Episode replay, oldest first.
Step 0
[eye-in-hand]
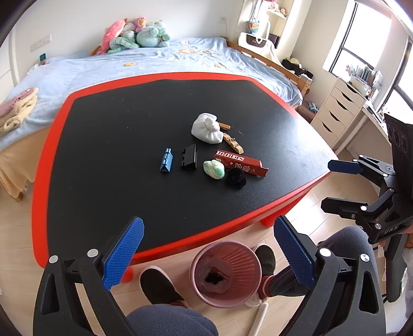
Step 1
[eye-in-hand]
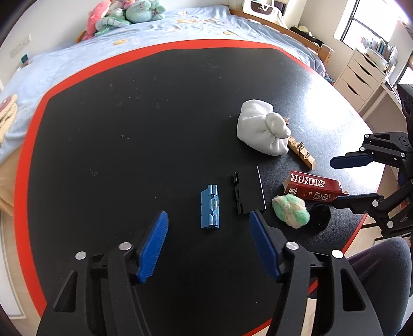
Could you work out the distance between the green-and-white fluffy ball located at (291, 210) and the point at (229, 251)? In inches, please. 2.5 in
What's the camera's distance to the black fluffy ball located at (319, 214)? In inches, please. 4.9 in
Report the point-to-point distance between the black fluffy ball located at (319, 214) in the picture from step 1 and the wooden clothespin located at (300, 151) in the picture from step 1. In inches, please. 3.1 in
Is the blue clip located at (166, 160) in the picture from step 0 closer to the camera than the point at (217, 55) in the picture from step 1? yes
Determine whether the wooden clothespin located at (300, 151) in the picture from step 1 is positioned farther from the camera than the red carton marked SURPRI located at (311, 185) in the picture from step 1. yes
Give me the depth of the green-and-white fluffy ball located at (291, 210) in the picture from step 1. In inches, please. 4.9 in
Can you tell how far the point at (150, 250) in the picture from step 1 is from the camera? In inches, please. 3.1 in
